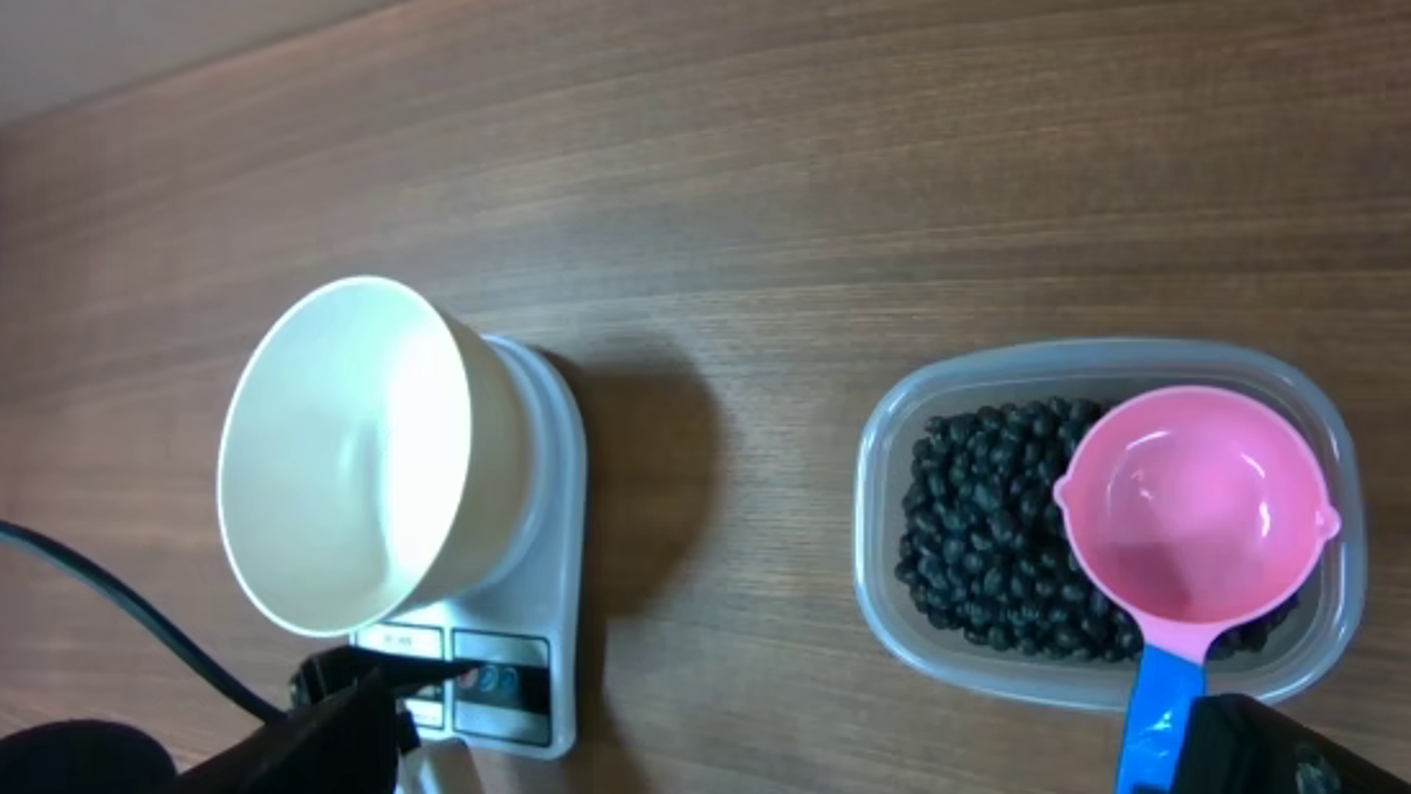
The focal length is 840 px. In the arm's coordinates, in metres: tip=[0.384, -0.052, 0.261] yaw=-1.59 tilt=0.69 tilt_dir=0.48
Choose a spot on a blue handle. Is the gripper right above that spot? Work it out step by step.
Blue handle: pixel (1173, 677)
Going straight down, the gripper lands at: (1027, 622)
Offset right in the image ≈ 0.045 m
Offset up in the image ≈ -0.014 m
Image right, in the arm's axes = (cos(yaw), sin(yaw)) = (cos(-1.59), sin(-1.59)) = (-0.019, -1.000)
Image up, in the arm's axes = (-sin(yaw), cos(yaw)) = (1.000, -0.019)
Move = offset right * image right + offset up * image up = 0.045 * (-0.019, -1.000) + (-0.014) * (1.000, -0.019) = (-0.015, -0.045) m
Goal = tip + move = (0.384, -0.052) + (-0.015, -0.045) = (0.369, -0.097) m
Distance to move = sqrt((-0.015)^2 + (-0.045)^2) = 0.047 m
Lined up (within 0.02 m)? 0.047 >= 0.02, so no
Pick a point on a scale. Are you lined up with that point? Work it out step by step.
Scale: pixel (505, 625)
Going straight down, the gripper lands at: (1027, 622)
Offset right in the image ≈ -0.267 m
Offset up in the image ≈ -0.013 m
Image right, in the arm's axes = (cos(yaw), sin(yaw)) = (cos(-1.59), sin(-1.59)) = (-0.019, -1.000)
Image up, in the arm's axes = (-sin(yaw), cos(yaw)) = (1.000, -0.019)
Move = offset right * image right + offset up * image up = -0.267 * (-0.019, -1.000) + (-0.013) * (1.000, -0.019) = (-0.008, 0.267) m
Goal = tip + move = (0.384, -0.052) + (-0.008, 0.267) = (0.376, 0.215) m
Distance to move = sqrt((-0.008)^2 + 0.267^2) = 0.267 m
Lined up (within 0.02 m)? 0.267 >= 0.02, so no
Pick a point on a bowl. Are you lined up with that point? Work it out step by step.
Bowl: pixel (1103, 368)
Going straight down, the gripper lands at: (1027, 622)
Offset right in the image ≈ 0.030 m
Offset up in the image ≈ 0.086 m
Image right, in the arm's axes = (cos(yaw), sin(yaw)) = (cos(-1.59), sin(-1.59)) = (-0.019, -1.000)
Image up, in the arm's axes = (-sin(yaw), cos(yaw)) = (1.000, -0.019)
Move = offset right * image right + offset up * image up = 0.030 * (-0.019, -1.000) + 0.086 * (1.000, -0.019) = (0.085, -0.032) m
Goal = tip + move = (0.384, -0.052) + (0.085, -0.032) = (0.469, -0.084) m
Distance to move = sqrt(0.085^2 + (-0.032)^2) = 0.091 m
Lined up (within 0.02 m)? 0.091 >= 0.02, so no
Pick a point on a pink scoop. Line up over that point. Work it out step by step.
Pink scoop: pixel (1188, 492)
Going straight down, the gripper lands at: (1027, 622)
Offset right in the image ≈ 0.054 m
Offset up in the image ≈ 0.043 m
Image right, in the arm's axes = (cos(yaw), sin(yaw)) = (cos(-1.59), sin(-1.59)) = (-0.019, -1.000)
Image up, in the arm's axes = (-sin(yaw), cos(yaw)) = (1.000, -0.019)
Move = offset right * image right + offset up * image up = 0.054 * (-0.019, -1.000) + 0.043 * (1.000, -0.019) = (0.042, -0.055) m
Goal = tip + move = (0.384, -0.052) + (0.042, -0.055) = (0.426, -0.107) m
Distance to move = sqrt(0.042^2 + (-0.055)^2) = 0.069 m
Lined up before moving (within 0.02 m)? 0.069 >= 0.02, so no
